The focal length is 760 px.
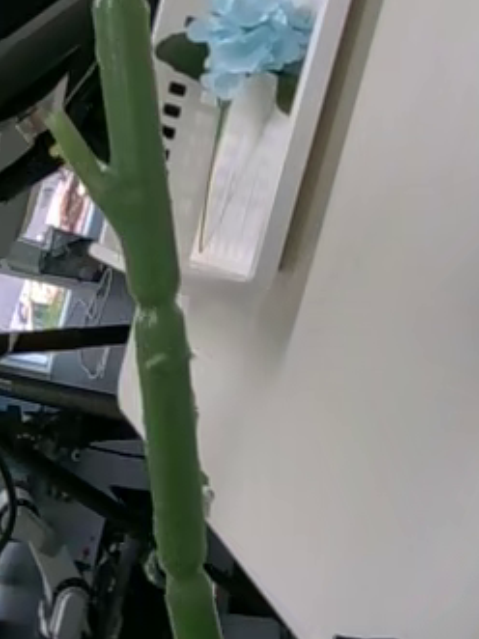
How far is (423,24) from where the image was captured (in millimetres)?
574

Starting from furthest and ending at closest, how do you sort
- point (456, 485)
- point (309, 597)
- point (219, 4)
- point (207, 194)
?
point (207, 194)
point (219, 4)
point (309, 597)
point (456, 485)

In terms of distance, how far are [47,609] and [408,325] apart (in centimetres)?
247.4

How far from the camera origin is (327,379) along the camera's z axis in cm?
59.0

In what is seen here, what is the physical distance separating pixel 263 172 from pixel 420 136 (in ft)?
0.737

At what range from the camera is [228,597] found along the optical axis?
1990 millimetres

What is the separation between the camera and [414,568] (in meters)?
0.464

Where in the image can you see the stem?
(141, 248)

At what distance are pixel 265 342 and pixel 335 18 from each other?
284mm

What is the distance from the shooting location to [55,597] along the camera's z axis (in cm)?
264.2

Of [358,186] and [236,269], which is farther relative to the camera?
[236,269]

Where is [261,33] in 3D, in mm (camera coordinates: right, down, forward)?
(19, -246, 650)

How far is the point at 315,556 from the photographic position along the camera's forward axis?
554 millimetres

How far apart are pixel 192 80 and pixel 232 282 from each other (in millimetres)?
325

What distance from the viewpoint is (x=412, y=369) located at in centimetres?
50.4

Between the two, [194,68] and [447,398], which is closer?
[447,398]

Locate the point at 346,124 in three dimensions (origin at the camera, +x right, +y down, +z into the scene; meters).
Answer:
(0.089, -0.164, 0.647)

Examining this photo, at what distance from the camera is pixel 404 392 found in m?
0.507
